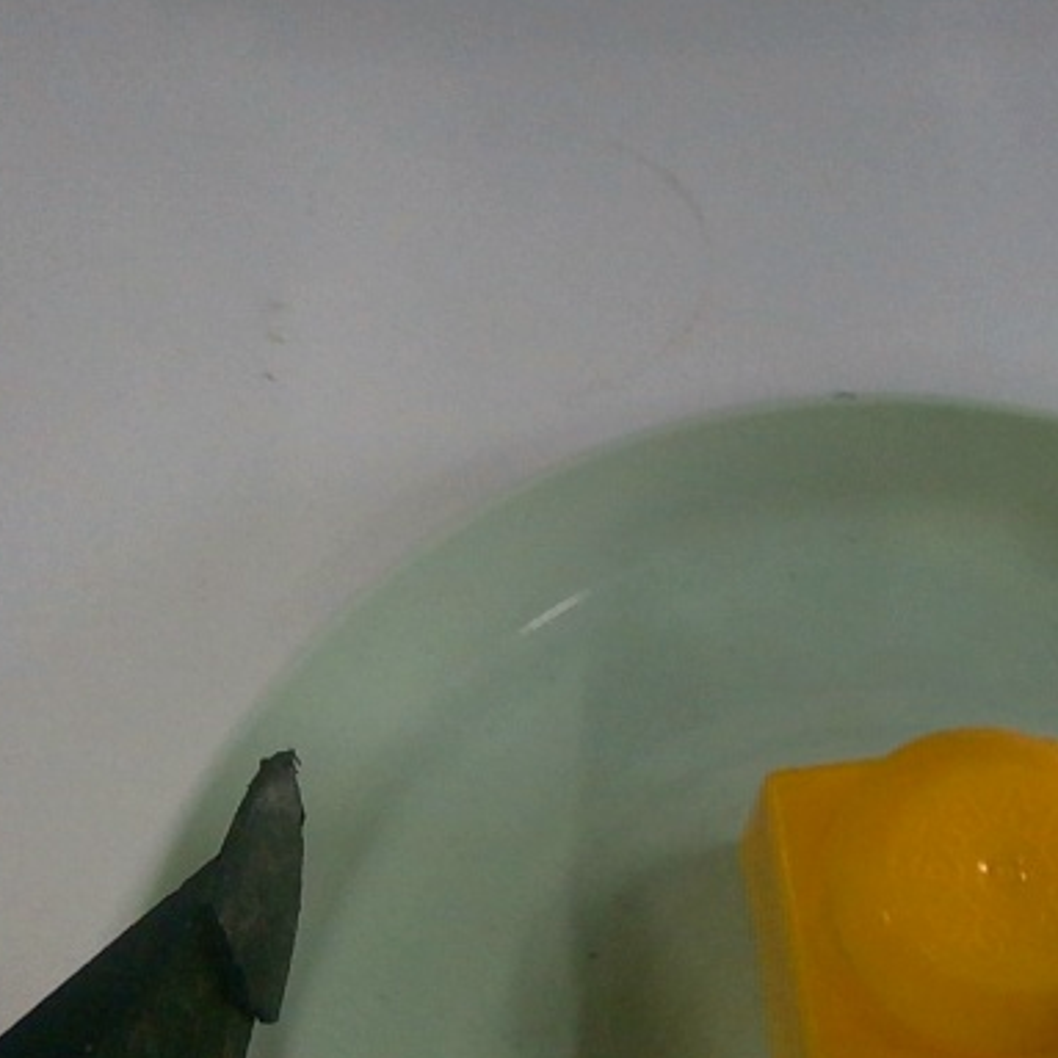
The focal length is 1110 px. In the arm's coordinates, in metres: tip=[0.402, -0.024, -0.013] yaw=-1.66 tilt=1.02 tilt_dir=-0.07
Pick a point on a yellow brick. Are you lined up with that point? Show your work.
Yellow brick: pixel (982, 998)
Spot straight below the gripper: (741, 883)
Gap right in the picture ≈ 0.017 m
Gap up in the picture ≈ -0.013 m
Picture right, in the arm's axes = (cos(yaw), sin(yaw)) = (cos(-1.66), sin(-1.66)) = (-0.089, -0.996)
Picture up, in the arm's axes = (-sin(yaw), cos(yaw)) = (0.996, -0.089)
Move = gap right · picture right + gap up · picture up = 0.017 · (-0.089, -0.996) + (-0.013) · (0.996, -0.089) = (-0.014, -0.016) m
Goal = tip + move = (0.402, -0.024) + (-0.014, -0.016) = (0.388, -0.040) m
Distance to move = √((-0.014)² + (-0.016)²) = 0.021 m
Lined up (within 0.02 m)? 0.021 ≥ 0.02, so no
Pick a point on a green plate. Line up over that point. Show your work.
Green plate: pixel (570, 697)
Spot straight below the gripper: (741, 883)
Gap right in the picture ≈ -0.020 m
Gap up in the picture ≈ 0.036 m
Picture right, in the arm's axes = (cos(yaw), sin(yaw)) = (cos(-1.66), sin(-1.66)) = (-0.089, -0.996)
Picture up, in the arm's axes = (-sin(yaw), cos(yaw)) = (0.996, -0.089)
Move = gap right · picture right + gap up · picture up = -0.020 · (-0.089, -0.996) + 0.036 · (0.996, -0.089) = (0.038, 0.017) m
Goal = tip + move = (0.402, -0.024) + (0.038, 0.017) = (0.440, -0.007) m
Distance to move = √(0.038² + 0.017²) = 0.042 m
Lined up before the move (within 0.02 m)? 0.042 ≥ 0.02, so no
